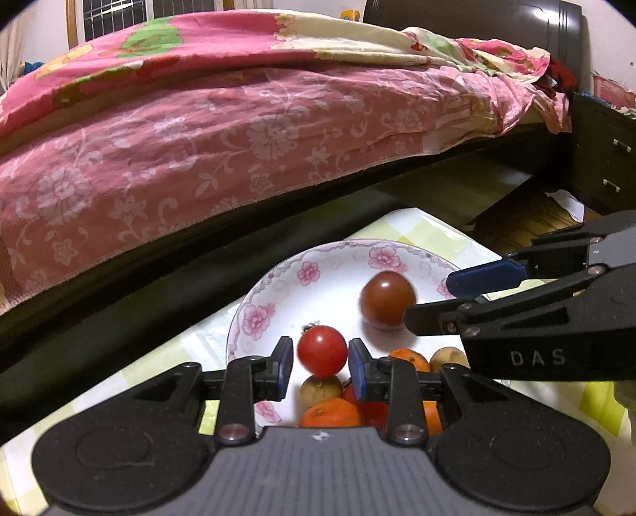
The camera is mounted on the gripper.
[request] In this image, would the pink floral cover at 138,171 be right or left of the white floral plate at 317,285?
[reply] left
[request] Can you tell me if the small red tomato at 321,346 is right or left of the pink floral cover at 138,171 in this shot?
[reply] right
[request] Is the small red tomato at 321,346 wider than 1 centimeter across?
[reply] yes
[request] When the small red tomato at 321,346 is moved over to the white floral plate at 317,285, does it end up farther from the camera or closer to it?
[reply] farther
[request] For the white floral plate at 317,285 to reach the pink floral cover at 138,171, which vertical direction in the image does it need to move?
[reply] up
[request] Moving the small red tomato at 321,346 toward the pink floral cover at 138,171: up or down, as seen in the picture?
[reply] up
